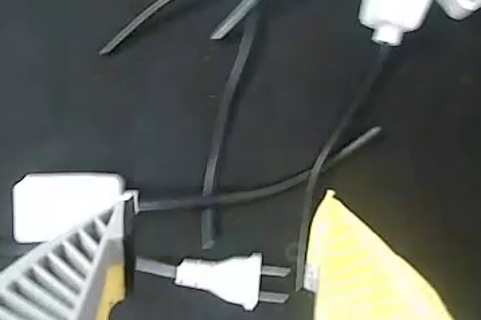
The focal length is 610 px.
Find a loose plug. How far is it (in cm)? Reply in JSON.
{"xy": [218, 277], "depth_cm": 29.9}
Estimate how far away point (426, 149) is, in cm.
30.7
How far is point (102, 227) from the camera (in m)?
0.117
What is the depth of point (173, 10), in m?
0.325
